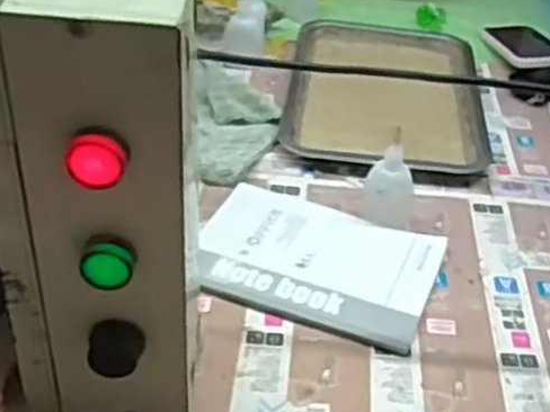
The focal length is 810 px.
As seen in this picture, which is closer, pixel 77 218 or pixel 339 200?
pixel 77 218

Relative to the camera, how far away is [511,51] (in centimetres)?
93.6

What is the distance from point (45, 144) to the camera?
40.4 centimetres

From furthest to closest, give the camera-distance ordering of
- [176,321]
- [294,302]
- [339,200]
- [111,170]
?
1. [339,200]
2. [294,302]
3. [176,321]
4. [111,170]

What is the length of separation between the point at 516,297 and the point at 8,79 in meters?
0.430

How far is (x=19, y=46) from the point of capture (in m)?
0.373

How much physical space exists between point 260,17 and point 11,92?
0.556m

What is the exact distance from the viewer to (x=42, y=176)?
1.363 feet

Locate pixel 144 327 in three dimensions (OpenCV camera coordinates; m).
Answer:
(-0.075, 0.071, 0.476)

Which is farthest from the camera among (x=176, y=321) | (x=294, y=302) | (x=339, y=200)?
(x=339, y=200)

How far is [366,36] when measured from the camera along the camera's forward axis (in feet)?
3.213

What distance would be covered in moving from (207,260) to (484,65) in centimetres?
47.1

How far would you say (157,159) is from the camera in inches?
15.99

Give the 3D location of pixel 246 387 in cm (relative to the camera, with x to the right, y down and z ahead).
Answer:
(-1.9, 12.5, 55.6)

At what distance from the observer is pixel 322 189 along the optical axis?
2.445ft

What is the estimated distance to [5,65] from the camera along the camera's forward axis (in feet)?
1.247

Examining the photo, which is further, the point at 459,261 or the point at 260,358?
the point at 459,261

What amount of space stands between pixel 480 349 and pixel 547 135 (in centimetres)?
33.0

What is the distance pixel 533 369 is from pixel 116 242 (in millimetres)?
326

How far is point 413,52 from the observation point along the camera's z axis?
0.955 meters

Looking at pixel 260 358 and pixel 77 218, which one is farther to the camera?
pixel 260 358

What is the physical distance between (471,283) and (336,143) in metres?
0.236

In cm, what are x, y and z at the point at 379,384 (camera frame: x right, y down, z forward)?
(7.4, 12.6, 56.4)
